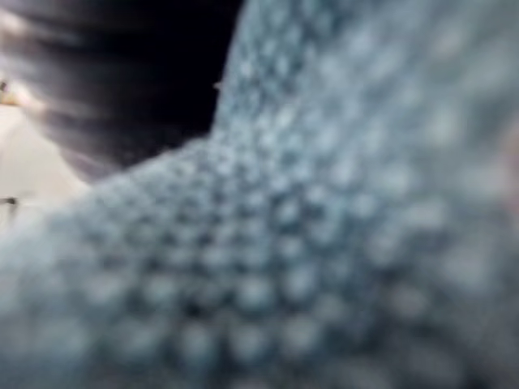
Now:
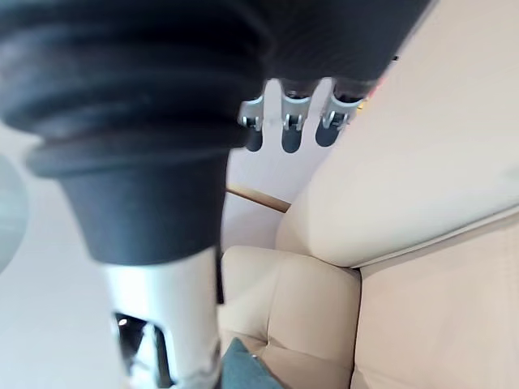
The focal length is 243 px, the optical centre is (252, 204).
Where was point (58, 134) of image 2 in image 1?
moved
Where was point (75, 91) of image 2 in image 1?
moved
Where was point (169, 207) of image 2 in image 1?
moved
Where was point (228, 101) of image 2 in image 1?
on the gripper
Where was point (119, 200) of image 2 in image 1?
moved
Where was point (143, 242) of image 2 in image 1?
moved
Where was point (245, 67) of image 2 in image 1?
on the gripper
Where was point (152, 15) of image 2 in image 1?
on the gripper
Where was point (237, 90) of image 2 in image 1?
on the gripper
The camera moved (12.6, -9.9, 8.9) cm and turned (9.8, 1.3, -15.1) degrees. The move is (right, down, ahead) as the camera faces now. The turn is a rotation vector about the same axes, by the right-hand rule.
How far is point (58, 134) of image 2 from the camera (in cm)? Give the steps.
Same point in image 1: it moved, so can't triangulate
Depth ≈ 5.5 cm
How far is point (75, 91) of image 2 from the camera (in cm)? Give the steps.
Same point in image 1: it moved, so can't triangulate
Depth ≈ 5.0 cm
